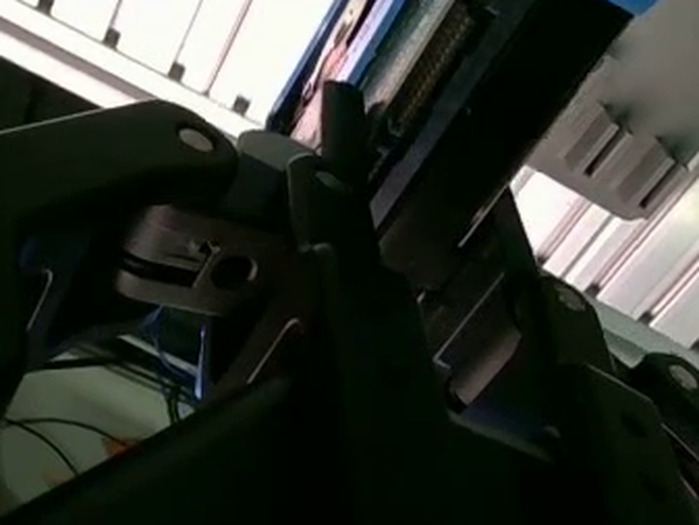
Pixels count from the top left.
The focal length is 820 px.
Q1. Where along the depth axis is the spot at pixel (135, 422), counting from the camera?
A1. around 151.6 centimetres

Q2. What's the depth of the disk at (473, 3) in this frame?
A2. around 12.6 centimetres

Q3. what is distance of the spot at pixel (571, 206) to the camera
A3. around 47.4 centimetres

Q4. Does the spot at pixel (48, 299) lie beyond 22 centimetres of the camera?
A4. no

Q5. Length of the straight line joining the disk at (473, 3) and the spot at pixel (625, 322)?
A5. around 42.1 centimetres

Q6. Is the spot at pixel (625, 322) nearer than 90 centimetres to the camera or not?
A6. yes

